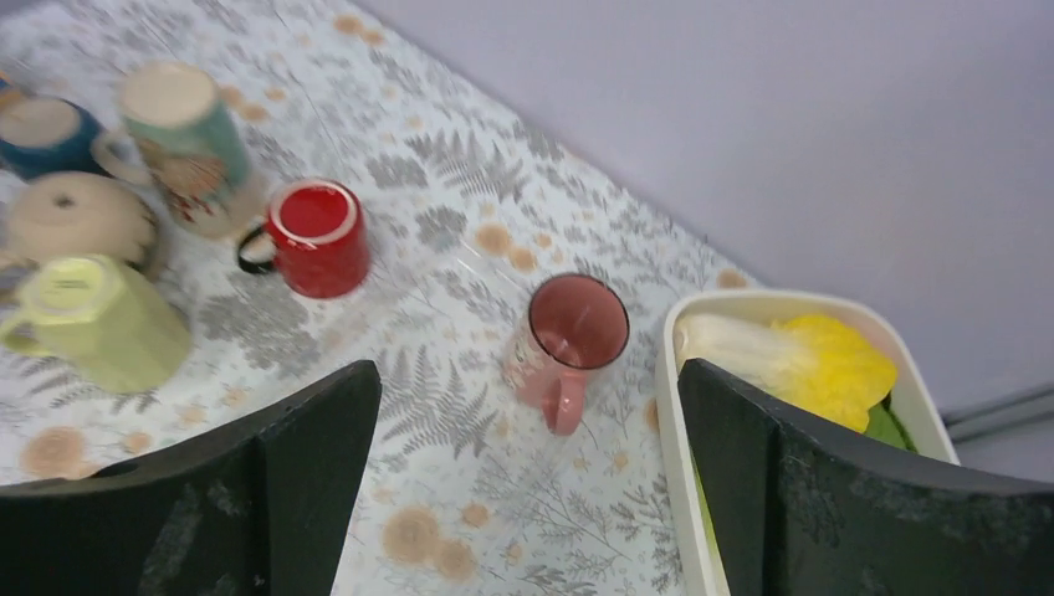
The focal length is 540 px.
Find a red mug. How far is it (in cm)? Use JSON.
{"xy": [312, 226], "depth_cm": 46.9}
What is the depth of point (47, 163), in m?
0.481
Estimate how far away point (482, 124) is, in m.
0.686
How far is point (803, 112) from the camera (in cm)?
49.9
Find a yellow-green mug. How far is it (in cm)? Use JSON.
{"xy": [97, 316], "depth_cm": 37.3}
